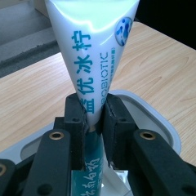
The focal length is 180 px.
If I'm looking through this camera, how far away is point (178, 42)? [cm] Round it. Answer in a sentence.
From where the picture was taken, point (178, 42) is about 44 cm away.

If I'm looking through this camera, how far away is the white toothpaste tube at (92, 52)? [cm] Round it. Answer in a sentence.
From where the picture was taken, the white toothpaste tube at (92, 52) is about 7 cm away.

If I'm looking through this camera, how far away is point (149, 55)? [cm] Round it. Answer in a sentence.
From where the picture was taken, point (149, 55) is about 40 cm away.

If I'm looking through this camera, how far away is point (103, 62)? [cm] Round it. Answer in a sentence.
From where the picture was taken, point (103, 62) is about 8 cm away.

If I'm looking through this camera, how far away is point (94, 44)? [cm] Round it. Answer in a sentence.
From where the picture was taken, point (94, 44) is about 7 cm away.

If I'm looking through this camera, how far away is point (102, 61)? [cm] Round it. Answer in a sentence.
From where the picture was taken, point (102, 61) is about 8 cm away.

